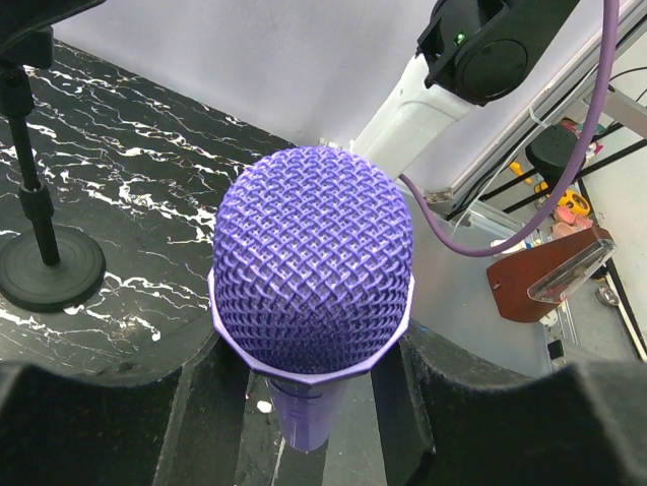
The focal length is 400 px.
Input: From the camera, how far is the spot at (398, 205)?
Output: 0.085 metres.
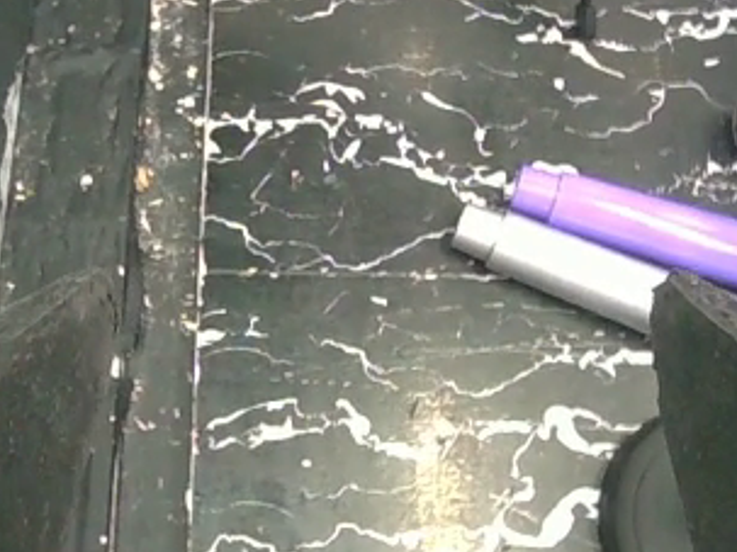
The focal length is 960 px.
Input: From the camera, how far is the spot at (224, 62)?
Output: 0.517 metres.
